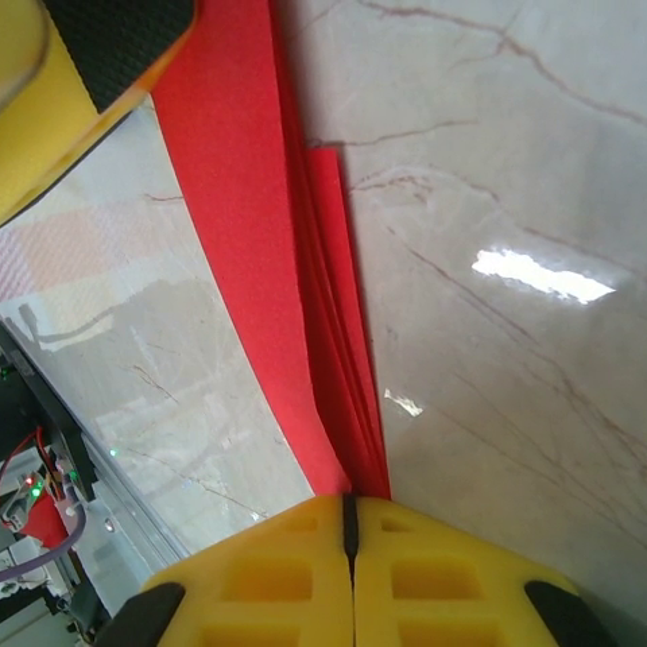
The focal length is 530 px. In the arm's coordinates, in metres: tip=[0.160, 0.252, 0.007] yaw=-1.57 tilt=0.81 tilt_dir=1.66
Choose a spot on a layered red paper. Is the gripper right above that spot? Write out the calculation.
Layered red paper: pixel (263, 196)
Where the gripper would land: (364, 516)
Offset right in the picture ≈ -0.017 m
Offset up in the picture ≈ 0.055 m
Picture right, in the arm's axes = (cos(yaw), sin(yaw)) = (cos(-1.57), sin(-1.57)) = (0.001, -1.000)
Picture up, in the arm's axes = (-sin(yaw), cos(yaw)) = (1.000, 0.001)
Move = offset right × picture right + offset up × picture up = -0.017 × (0.001, -1.000) + 0.055 × (1.000, 0.001) = (0.055, 0.017) m
Goal = tip + move = (0.160, 0.252) + (0.055, 0.017) = (0.215, 0.269) m
Length of the move = √(0.055² + 0.017²) = 0.058 m
Lined up (within 0.02 m)? 0.058 ≥ 0.02, so no
